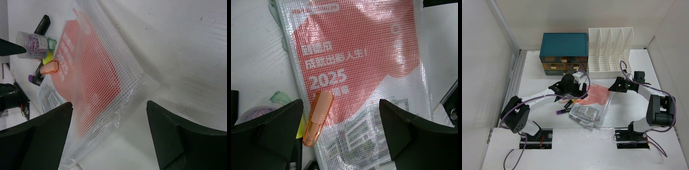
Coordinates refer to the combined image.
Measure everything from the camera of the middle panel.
hand lateral shift for the orange capped tube at (318, 118) (cm; positive means right) = -3
fingers to the orange capped tube at (318, 118) forward along the gripper's pointing direction (cm) = 1
